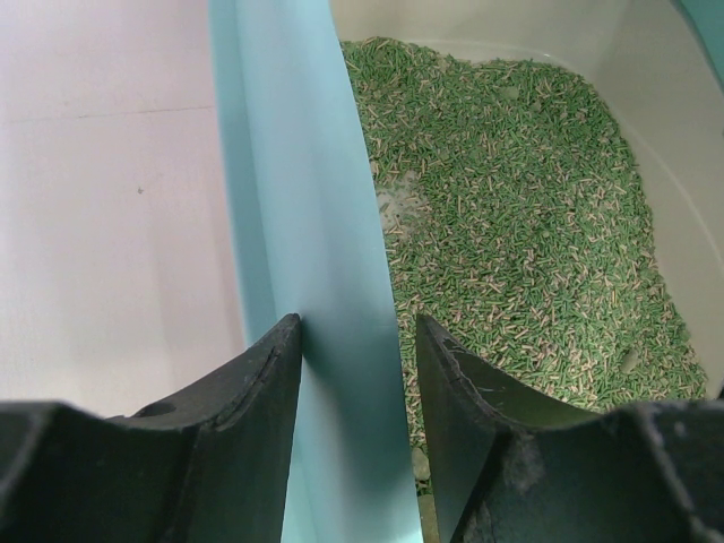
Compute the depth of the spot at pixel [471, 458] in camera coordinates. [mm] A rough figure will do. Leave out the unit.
72
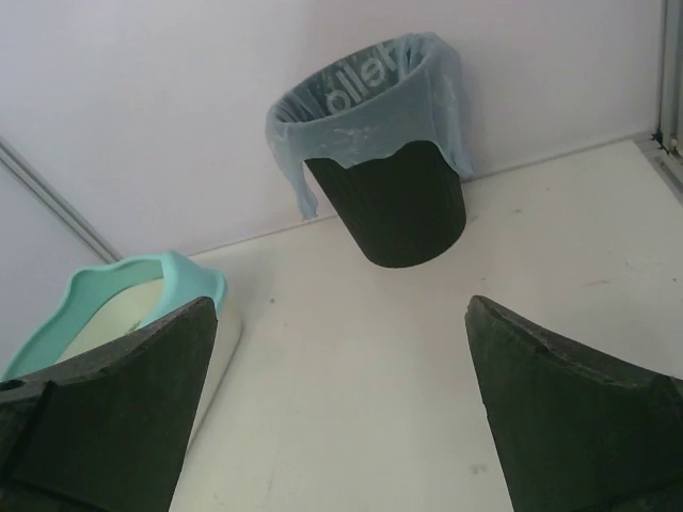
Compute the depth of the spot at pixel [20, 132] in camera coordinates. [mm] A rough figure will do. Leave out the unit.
832
